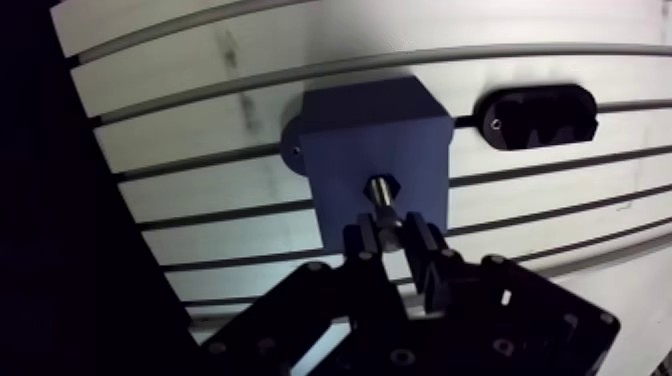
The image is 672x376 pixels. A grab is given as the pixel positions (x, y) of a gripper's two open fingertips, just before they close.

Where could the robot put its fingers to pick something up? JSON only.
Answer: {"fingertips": [[527, 72], [532, 160]]}

